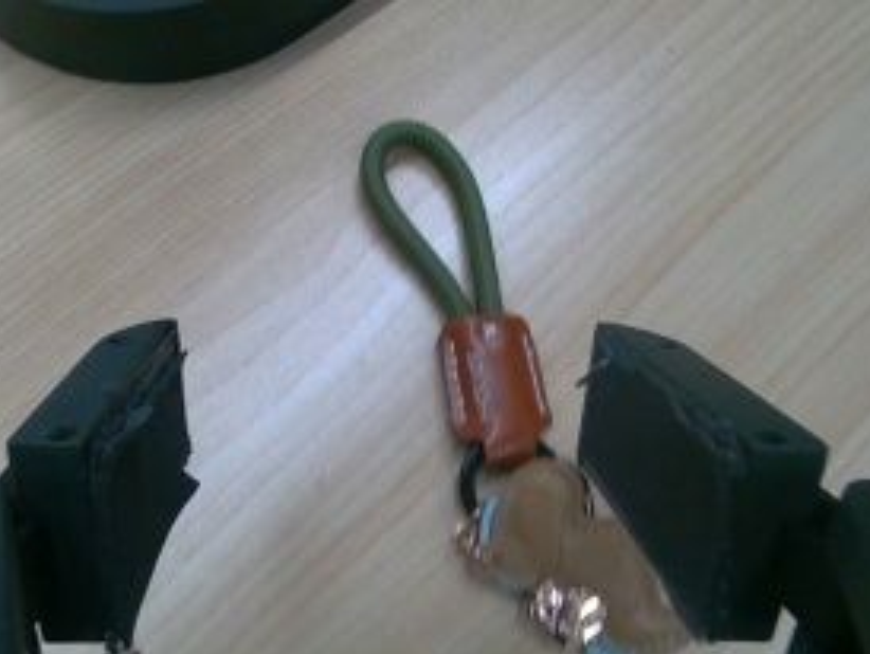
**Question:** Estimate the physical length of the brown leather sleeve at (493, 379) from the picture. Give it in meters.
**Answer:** 0.039

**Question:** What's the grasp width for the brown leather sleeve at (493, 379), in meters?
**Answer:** 0.024

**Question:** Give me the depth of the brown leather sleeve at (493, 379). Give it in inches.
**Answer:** 7.0

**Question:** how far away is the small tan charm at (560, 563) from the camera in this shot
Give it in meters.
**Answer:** 0.167

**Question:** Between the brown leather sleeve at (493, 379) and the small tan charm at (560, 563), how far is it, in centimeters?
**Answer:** 4.8

